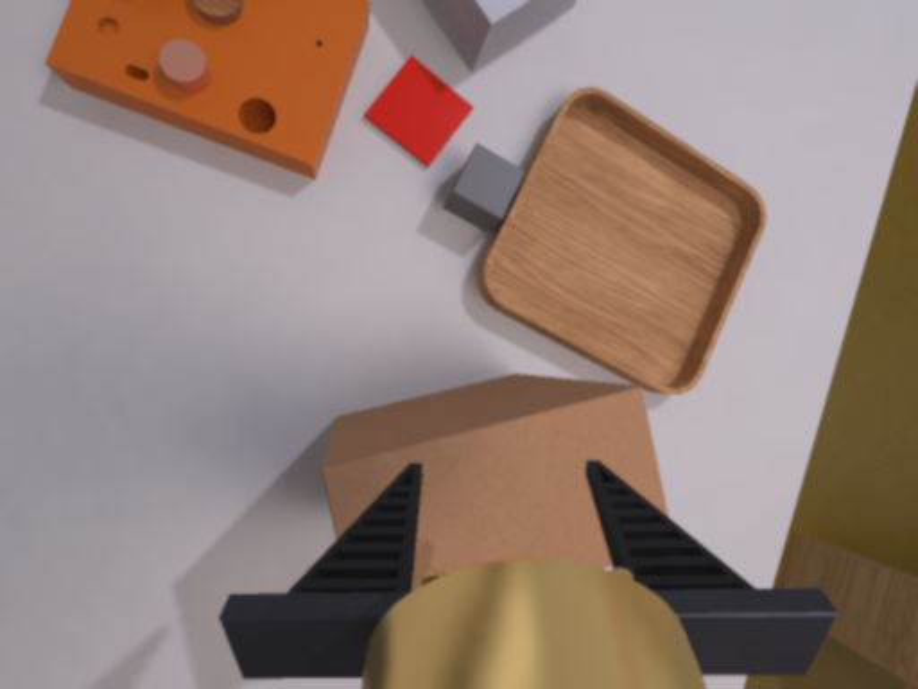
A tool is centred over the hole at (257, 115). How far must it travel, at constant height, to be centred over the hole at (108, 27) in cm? 10 centimetres
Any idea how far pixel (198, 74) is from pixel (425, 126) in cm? 16 centimetres
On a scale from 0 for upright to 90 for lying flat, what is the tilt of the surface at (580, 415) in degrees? 89°
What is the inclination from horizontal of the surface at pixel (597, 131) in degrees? 0°
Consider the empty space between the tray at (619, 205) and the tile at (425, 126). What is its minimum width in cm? 6 centimetres
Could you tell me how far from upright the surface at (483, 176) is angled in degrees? 90°
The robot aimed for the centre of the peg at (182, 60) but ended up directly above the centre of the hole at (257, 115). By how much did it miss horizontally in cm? 5 centimetres
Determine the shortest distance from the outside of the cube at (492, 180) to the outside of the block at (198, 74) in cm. 10 centimetres
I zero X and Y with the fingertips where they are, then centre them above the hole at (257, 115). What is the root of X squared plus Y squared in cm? 23 centimetres
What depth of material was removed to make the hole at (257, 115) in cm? 3 centimetres
